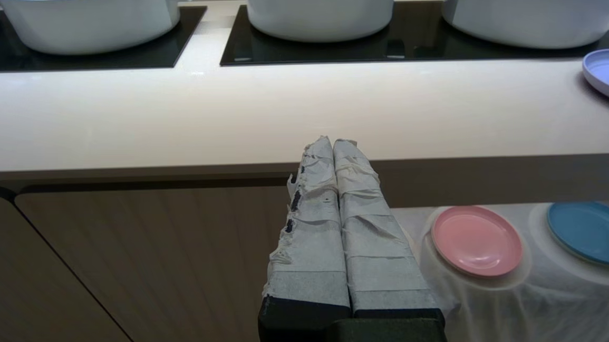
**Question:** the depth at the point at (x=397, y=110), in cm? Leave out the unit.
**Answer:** 50.7

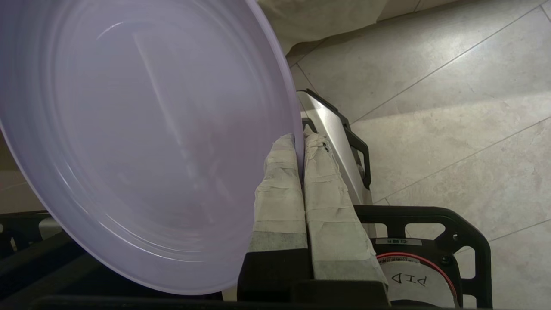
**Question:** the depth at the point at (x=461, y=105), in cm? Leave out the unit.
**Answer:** 97.4

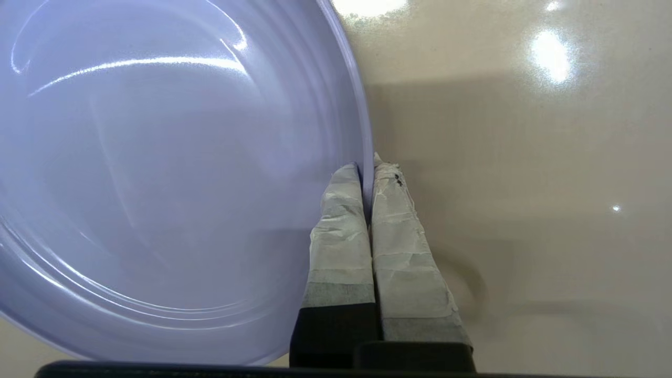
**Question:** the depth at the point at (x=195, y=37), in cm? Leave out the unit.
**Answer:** 16.5

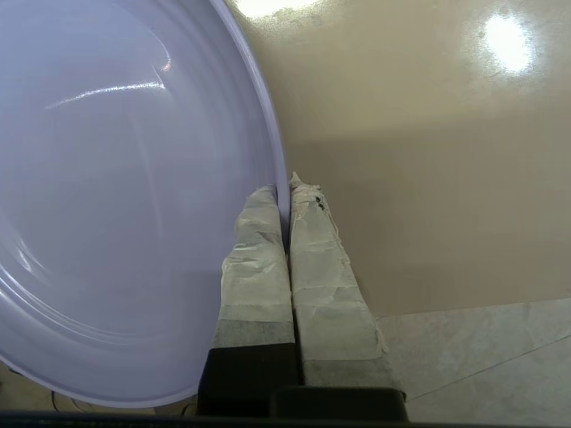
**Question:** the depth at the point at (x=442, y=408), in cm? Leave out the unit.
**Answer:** 135.8

